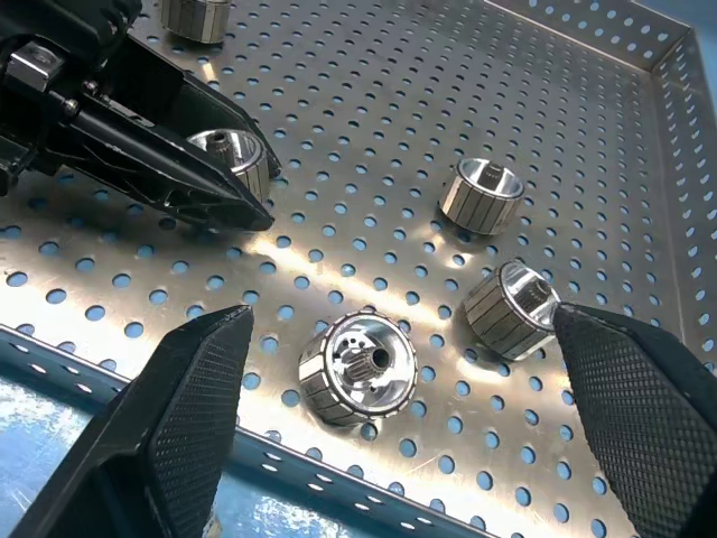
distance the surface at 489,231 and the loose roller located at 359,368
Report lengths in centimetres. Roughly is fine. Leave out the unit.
11
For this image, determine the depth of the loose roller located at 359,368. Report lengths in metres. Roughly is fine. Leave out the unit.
0.14
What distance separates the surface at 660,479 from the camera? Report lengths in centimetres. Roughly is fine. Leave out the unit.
7
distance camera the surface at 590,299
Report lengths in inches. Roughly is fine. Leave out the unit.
9
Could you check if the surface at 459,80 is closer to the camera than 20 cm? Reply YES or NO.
NO
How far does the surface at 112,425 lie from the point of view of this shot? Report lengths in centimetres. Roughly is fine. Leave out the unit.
6
